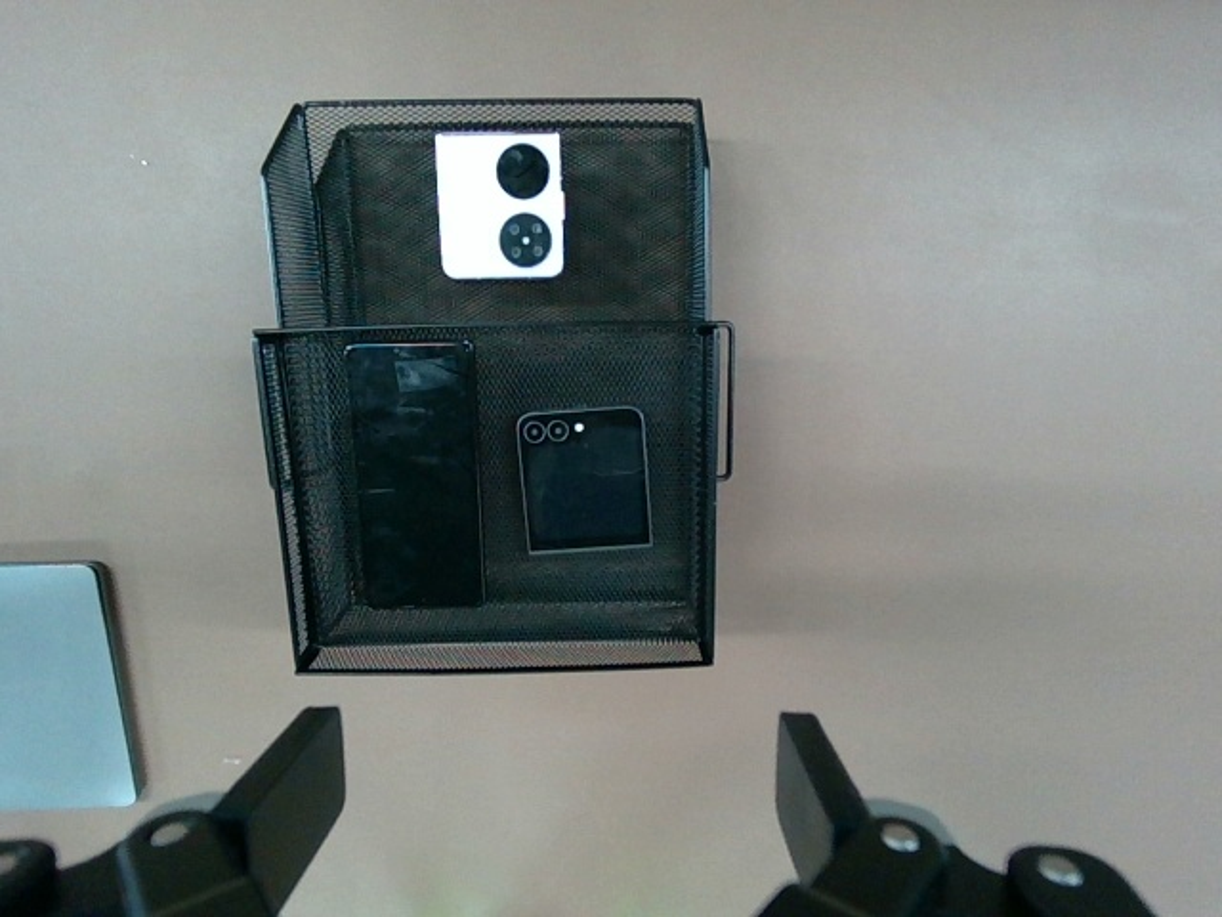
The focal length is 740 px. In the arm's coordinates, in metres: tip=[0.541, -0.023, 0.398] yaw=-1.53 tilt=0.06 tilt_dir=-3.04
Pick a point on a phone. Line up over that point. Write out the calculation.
Phone: pixel (409, 390)
Where the gripper would land: (590, 485)
Gap right in the image ≈ -0.101 m
Gap up in the image ≈ 0.054 m
Image right, in the arm's axes = (cos(yaw), sin(yaw)) = (cos(-1.53), sin(-1.53)) = (0.041, -0.999)
Image up, in the arm's axes = (-sin(yaw), cos(yaw)) = (0.999, 0.041)
Move = gap right × image right + gap up × image up = -0.101 × (0.041, -0.999) + 0.054 × (0.999, 0.041) = (0.050, 0.103) m
Target = tip + move = (0.541, -0.023) + (0.050, 0.103) = (0.591, 0.080) m
Length of the move = √(0.050² + 0.103²) = 0.114 m
Lined up already (within 0.02 m)? 0.114 ≥ 0.02, so no
